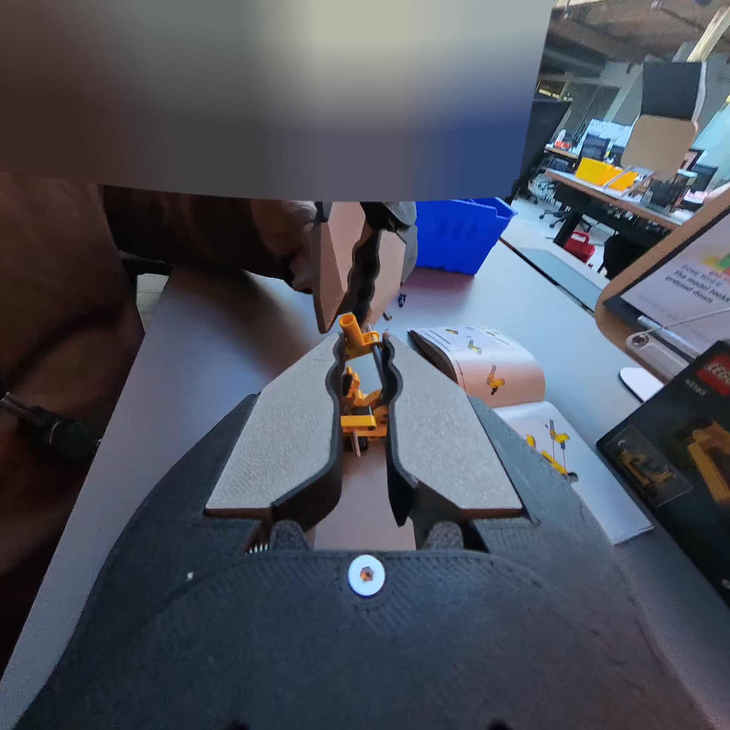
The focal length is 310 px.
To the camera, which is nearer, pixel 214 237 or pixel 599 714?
pixel 599 714

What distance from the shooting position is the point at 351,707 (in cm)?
3.8

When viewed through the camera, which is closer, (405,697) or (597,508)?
(405,697)

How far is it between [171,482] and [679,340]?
378 mm

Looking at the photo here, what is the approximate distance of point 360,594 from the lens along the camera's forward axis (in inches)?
1.91

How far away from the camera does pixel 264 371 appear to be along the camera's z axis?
10.17 inches

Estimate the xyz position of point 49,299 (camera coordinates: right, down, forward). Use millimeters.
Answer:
(-207, -43, 201)

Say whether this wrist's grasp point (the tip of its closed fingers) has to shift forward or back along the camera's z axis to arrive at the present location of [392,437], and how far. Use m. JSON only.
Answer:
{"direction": "back", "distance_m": 0.072}

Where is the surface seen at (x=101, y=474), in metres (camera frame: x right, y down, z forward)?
(-0.152, 0.063, 0.177)

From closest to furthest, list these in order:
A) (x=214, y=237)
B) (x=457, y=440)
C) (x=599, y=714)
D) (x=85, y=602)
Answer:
1. (x=599, y=714)
2. (x=457, y=440)
3. (x=85, y=602)
4. (x=214, y=237)

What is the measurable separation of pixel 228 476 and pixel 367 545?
0.452 ft

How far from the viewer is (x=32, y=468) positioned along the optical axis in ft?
0.651

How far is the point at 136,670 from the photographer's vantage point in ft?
0.132

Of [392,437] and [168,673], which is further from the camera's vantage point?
[392,437]

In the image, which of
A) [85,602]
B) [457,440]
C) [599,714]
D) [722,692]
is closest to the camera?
[599,714]

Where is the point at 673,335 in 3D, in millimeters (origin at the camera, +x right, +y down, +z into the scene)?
(276, -27, 274)

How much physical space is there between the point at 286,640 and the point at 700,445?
0.286 m

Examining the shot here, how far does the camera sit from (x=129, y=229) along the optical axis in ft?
1.068

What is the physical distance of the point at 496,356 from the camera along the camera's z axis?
0.295m

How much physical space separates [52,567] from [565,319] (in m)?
0.558

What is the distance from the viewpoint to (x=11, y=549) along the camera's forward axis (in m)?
0.187

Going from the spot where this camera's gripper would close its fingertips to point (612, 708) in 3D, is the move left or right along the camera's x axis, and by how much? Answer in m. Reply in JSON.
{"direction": "right", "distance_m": 0.031}

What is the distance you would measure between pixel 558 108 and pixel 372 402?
1.608 metres

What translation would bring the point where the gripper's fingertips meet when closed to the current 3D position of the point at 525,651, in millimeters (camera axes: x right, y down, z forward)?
(22, 53, -111)

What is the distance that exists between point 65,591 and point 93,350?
0.173 m

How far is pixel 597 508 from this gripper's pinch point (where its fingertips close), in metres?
0.220

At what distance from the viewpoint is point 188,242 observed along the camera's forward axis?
0.321 meters
